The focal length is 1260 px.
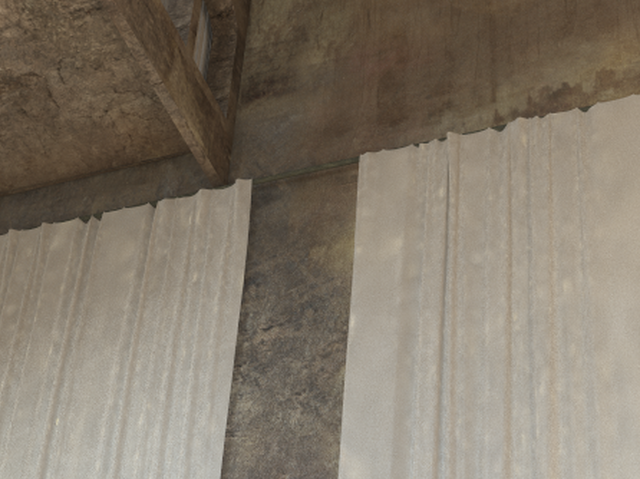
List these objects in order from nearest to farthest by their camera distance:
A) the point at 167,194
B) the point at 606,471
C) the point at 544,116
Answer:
the point at 606,471 → the point at 544,116 → the point at 167,194

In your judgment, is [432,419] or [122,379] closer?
[432,419]

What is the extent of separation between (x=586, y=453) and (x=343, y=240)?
10.0ft

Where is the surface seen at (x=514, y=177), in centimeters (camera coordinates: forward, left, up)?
(1017, -151, 47)

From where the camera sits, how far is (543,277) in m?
9.41

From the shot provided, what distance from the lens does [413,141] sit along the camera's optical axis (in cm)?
1105

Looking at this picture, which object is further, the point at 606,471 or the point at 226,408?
the point at 226,408

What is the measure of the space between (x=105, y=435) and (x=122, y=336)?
0.98m

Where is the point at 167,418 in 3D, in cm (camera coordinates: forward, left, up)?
(982, 120, -140)

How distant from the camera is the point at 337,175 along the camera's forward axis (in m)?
11.1

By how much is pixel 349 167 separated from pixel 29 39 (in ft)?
9.63

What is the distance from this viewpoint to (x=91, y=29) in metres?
10.9

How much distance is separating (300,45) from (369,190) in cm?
234

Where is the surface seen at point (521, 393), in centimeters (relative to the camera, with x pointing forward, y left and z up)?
(889, -141, -108)

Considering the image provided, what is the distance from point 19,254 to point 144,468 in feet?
9.89

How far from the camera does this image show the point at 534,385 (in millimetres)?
8886

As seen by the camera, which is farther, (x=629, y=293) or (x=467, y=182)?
(x=467, y=182)

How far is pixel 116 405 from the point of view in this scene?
10078mm

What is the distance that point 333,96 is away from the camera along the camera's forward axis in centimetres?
1177

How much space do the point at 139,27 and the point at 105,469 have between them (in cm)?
351

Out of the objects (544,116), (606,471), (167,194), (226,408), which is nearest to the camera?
(606,471)

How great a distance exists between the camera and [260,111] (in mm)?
12001

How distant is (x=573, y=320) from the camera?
9118mm
